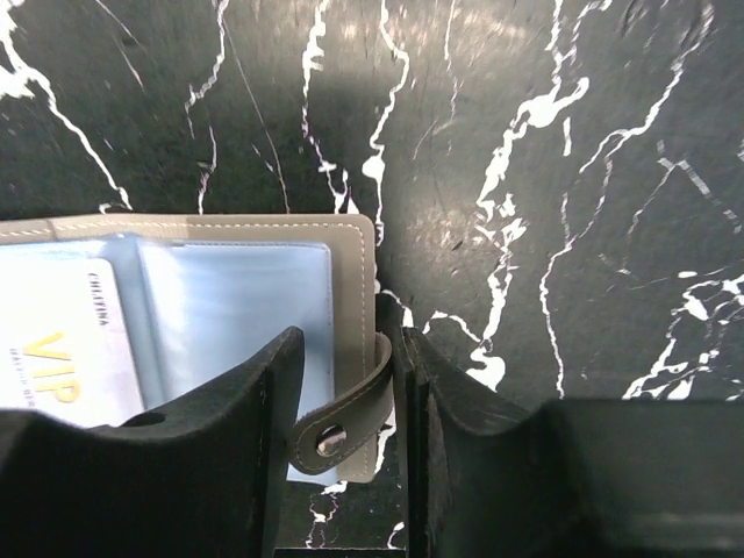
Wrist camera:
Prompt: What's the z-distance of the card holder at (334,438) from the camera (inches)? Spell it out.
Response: five inches

